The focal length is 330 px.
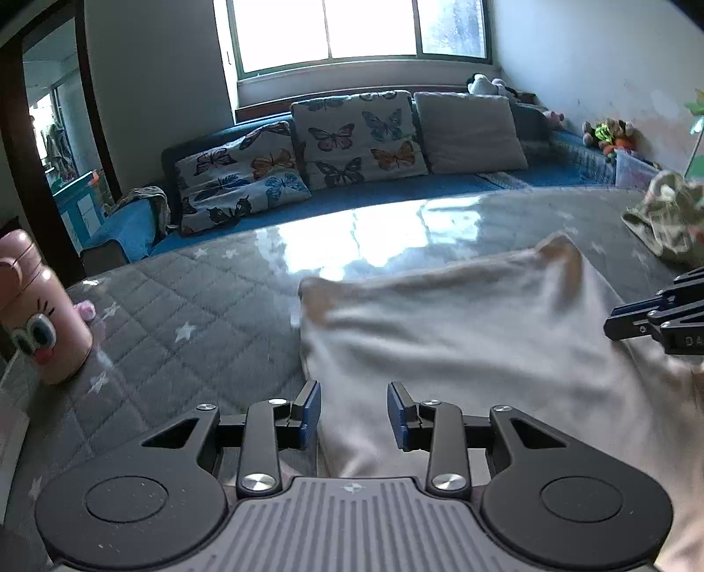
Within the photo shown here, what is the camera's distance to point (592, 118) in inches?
53.38

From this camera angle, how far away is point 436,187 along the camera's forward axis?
1393 millimetres

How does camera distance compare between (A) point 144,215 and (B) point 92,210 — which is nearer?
(A) point 144,215

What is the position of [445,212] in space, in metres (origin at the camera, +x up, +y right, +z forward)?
(0.123, 0.114, 0.392)

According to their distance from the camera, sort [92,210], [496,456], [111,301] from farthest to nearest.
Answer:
[92,210]
[111,301]
[496,456]

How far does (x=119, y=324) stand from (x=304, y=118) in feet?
4.702

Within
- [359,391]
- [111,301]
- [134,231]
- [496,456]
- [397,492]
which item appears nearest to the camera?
[397,492]

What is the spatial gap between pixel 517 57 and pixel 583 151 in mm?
1103

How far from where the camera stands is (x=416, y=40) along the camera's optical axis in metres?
1.877

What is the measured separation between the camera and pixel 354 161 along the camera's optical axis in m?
1.447

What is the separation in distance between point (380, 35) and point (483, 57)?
0.902m

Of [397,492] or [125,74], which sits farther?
[125,74]

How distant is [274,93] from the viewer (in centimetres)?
185.5

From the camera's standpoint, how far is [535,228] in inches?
13.75

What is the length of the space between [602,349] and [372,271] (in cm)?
21.3

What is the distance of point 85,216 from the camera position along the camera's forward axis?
85.61 inches

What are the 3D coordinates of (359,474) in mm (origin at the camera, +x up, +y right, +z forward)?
(-84, 2, 152)

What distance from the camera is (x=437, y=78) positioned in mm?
1996

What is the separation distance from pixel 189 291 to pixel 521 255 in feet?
1.115

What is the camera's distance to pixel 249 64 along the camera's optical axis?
70.46 inches

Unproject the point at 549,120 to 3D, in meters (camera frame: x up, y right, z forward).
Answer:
(1.215, 1.244, 1.566)

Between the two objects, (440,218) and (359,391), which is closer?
(359,391)

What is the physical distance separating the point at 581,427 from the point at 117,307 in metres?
0.448
